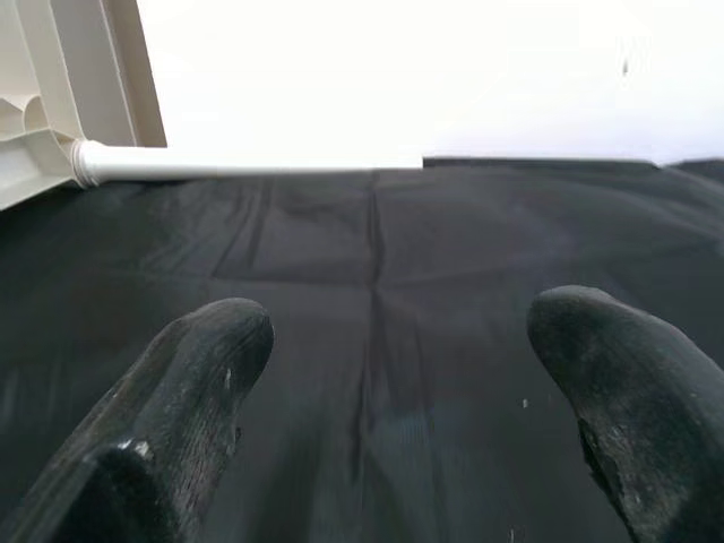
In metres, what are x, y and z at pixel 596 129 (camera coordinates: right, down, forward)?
(0.268, -0.153, 0.516)

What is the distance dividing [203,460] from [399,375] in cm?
15.8

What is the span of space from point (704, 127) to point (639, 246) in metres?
0.284

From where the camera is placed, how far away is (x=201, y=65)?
1.655 ft

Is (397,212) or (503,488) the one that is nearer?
(503,488)

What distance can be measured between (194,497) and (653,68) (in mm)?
601

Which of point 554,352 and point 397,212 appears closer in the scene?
point 554,352

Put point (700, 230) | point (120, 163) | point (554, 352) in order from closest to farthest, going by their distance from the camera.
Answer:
point (554, 352), point (700, 230), point (120, 163)

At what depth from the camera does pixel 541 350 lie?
0.322 ft

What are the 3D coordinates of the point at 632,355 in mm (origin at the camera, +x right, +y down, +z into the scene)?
(42, 14, 70)

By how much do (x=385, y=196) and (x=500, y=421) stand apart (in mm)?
267

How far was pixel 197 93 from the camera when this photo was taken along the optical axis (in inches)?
20.27

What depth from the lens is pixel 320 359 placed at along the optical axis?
0.754 feet

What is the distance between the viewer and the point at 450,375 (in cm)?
22.0

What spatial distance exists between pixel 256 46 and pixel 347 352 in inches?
15.77

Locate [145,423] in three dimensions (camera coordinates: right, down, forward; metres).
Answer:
(-0.029, 0.021, 0.060)

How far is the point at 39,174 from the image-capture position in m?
0.411

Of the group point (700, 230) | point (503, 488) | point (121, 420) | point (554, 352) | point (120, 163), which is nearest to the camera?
point (121, 420)

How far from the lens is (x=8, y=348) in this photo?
9.36 inches

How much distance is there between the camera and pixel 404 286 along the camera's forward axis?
0.956 ft

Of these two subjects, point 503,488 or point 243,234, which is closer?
point 503,488

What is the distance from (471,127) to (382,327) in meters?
0.347

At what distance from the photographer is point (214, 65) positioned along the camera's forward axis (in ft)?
1.654
